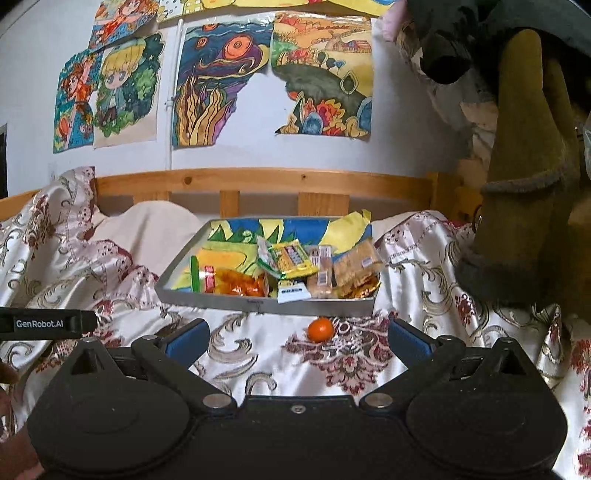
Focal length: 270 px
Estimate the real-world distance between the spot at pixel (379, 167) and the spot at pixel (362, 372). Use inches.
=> Looks like 21.4 in.
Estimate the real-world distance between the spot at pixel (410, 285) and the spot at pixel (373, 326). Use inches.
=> Looks like 3.2 in.
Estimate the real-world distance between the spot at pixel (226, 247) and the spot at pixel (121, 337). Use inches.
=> Looks like 11.7 in.
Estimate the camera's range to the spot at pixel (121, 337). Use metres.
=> Roughly 0.325 m from the viewpoint.
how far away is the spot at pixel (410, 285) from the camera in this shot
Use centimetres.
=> Looks like 36.6 cm.
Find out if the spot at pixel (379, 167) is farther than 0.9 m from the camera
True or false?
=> False.
